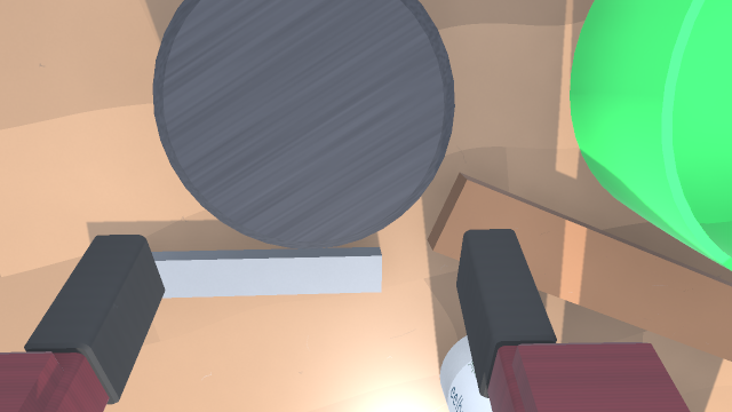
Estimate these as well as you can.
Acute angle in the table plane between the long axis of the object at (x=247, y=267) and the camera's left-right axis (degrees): 0
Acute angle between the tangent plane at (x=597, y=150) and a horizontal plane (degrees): 87
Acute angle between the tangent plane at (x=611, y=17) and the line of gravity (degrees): 3
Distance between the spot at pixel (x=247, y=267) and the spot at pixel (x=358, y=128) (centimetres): 7.1
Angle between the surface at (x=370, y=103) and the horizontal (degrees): 0
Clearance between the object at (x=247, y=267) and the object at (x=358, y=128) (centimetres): 1.2
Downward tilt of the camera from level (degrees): 72
